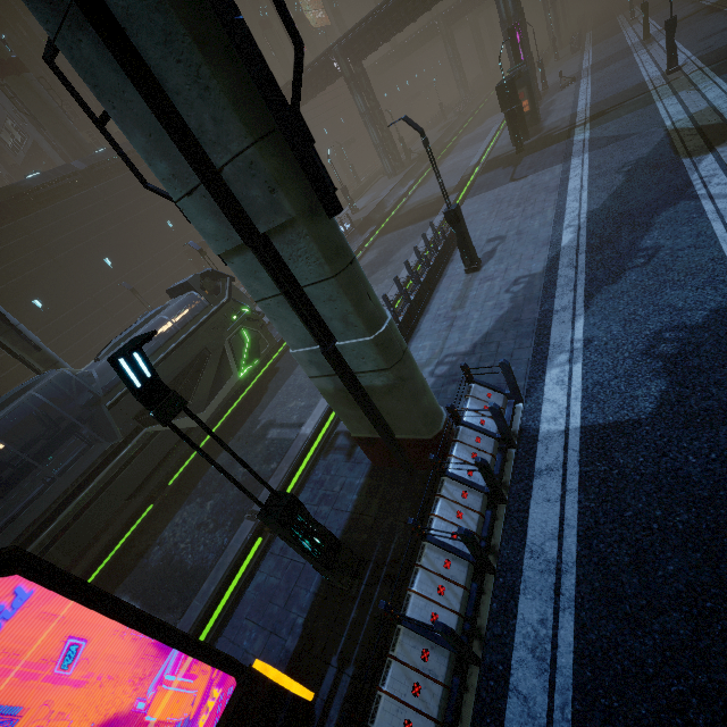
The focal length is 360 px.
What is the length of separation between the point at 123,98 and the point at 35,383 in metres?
10.8

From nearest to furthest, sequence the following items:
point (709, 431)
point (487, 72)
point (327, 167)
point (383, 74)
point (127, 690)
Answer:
point (709, 431)
point (127, 690)
point (327, 167)
point (383, 74)
point (487, 72)

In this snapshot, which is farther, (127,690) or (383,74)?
(383,74)

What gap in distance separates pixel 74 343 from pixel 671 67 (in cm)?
4066

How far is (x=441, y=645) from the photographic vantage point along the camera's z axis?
4.95 metres

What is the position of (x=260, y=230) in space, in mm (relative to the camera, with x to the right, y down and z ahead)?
(-1424, -1849, 5035)

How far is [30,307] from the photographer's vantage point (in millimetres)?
24281

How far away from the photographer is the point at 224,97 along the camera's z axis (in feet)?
13.0

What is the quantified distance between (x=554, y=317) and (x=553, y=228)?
553 centimetres

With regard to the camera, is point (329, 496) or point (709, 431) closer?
point (709, 431)

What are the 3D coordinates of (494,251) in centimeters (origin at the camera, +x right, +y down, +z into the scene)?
(511, -436, 1415)

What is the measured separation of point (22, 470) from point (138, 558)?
4.51 m

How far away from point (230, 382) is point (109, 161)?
1032 inches

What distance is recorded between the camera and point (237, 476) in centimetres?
1302

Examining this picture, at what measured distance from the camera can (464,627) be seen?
5.23 meters

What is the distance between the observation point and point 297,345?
6.63 metres

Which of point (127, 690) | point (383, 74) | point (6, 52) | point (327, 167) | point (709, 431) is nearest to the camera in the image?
point (709, 431)

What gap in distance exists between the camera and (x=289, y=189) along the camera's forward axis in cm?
449

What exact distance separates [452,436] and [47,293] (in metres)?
30.2

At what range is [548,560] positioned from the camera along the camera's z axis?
5512 millimetres

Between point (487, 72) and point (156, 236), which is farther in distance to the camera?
point (487, 72)

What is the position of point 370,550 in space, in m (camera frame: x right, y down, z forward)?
(0.14, 3.63, 7.06)

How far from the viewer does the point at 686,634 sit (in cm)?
427
